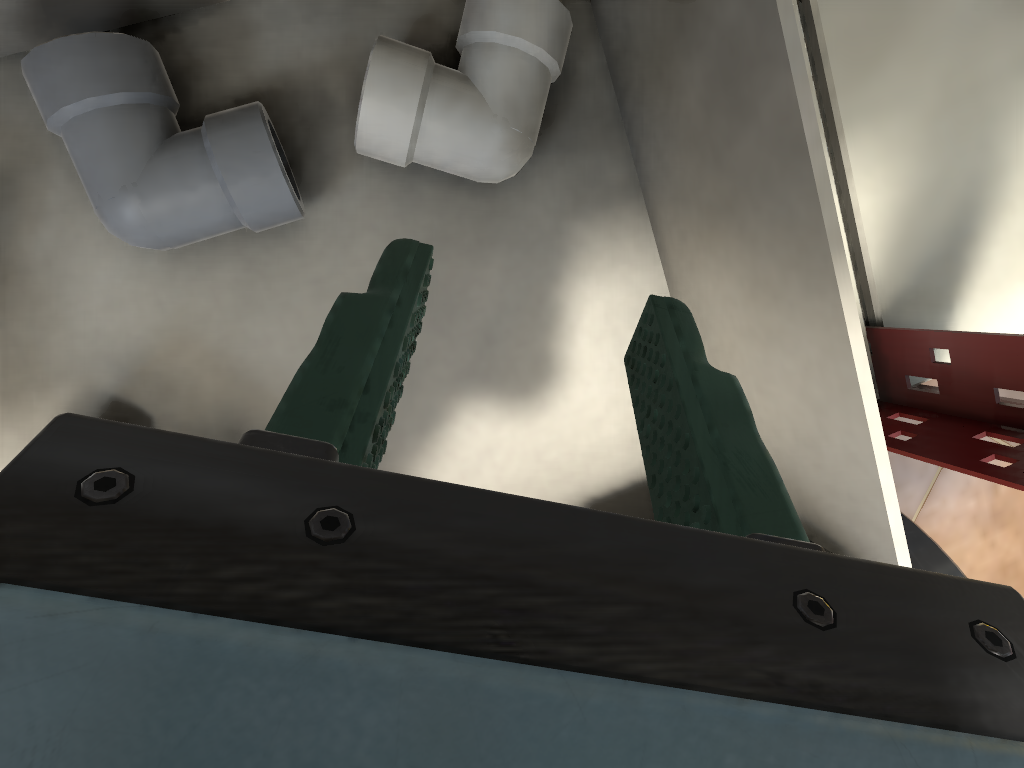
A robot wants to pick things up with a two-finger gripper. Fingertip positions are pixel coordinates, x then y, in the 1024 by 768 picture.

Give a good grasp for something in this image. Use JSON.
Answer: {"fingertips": [[168, 28], [200, 282]]}

